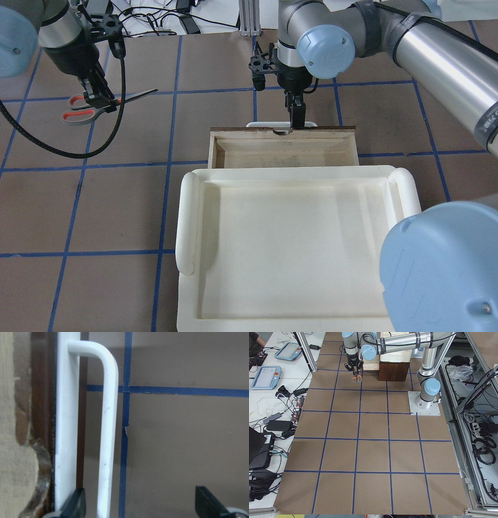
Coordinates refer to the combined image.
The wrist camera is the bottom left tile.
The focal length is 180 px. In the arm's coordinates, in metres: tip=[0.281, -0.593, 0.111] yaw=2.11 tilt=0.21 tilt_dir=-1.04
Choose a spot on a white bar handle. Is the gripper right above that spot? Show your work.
White bar handle: at (107, 428)
Going straight down, the gripper lands at: (149, 458)
Offset right in the image ≈ -0.012 m
Offset up in the image ≈ 0.061 m
Image right, in the arm's axes = (cos(yaw), sin(yaw)) = (cos(2.11), sin(2.11)) = (-0.513, 0.858)
Image up, in the arm's axes = (-sin(yaw), cos(yaw)) = (-0.858, -0.513)
Move = offset right × image right + offset up × image up = -0.012 × (-0.513, 0.858) + 0.061 × (-0.858, -0.513) = (-0.046, -0.042) m
Goal = tip + move = (0.281, -0.593) + (-0.046, -0.042) = (0.235, -0.635) m
Length of the move = √((-0.046)² + (-0.042)²) = 0.062 m
Lined up (within 0.02 m)? 0.062 ≥ 0.02, so no
